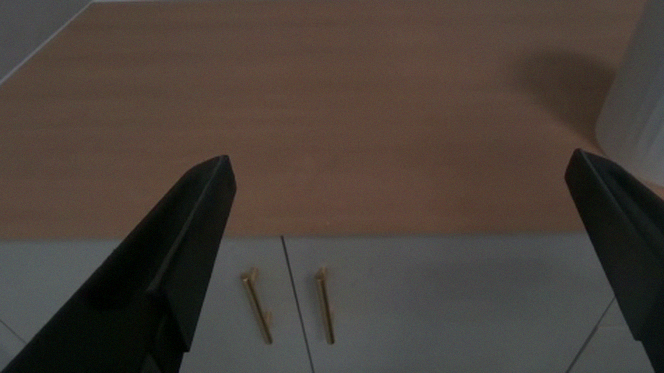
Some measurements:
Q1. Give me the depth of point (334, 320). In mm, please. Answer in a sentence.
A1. The distance from the camera to point (334, 320) comes out to 602 mm.

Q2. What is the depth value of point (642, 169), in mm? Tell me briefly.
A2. Point (642, 169) lies at roughly 450 mm from the camera.

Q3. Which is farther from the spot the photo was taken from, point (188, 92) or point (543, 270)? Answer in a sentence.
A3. Between point (188, 92) and point (543, 270), the greater distance from the camera belongs to point (188, 92).

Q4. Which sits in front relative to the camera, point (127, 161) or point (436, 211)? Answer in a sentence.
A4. Comparing point (127, 161) and point (436, 211), the smaller distance from the camera belongs to point (436, 211).

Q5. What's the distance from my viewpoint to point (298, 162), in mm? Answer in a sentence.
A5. From the viewpoint of this photo, point (298, 162) is 512 mm away.

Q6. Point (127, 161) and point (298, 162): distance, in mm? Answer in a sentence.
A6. A straight line from point (127, 161) to point (298, 162) would be 194 mm long.

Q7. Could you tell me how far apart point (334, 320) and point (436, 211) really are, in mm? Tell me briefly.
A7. The straight-line distance between point (334, 320) and point (436, 211) is 240 mm.

